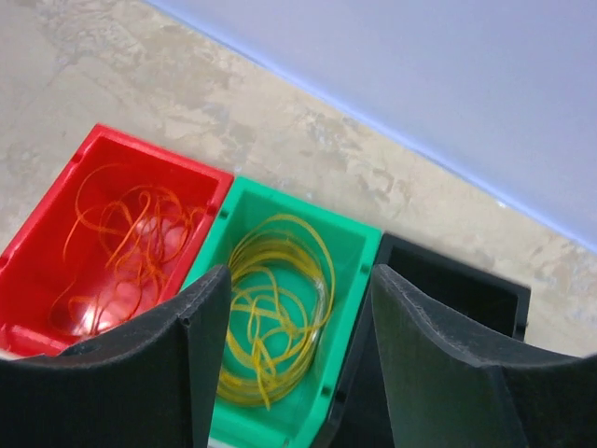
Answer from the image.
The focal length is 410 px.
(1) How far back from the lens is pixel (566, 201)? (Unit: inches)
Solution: 15.5 inches.
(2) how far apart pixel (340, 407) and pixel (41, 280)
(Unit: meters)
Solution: 0.240 meters.
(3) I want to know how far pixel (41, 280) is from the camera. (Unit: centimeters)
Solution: 30.7 centimeters.
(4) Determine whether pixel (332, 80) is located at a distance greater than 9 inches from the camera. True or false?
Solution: True.
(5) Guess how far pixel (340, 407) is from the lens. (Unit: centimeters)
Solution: 25.8 centimeters.
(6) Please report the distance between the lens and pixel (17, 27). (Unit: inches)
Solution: 17.7 inches.
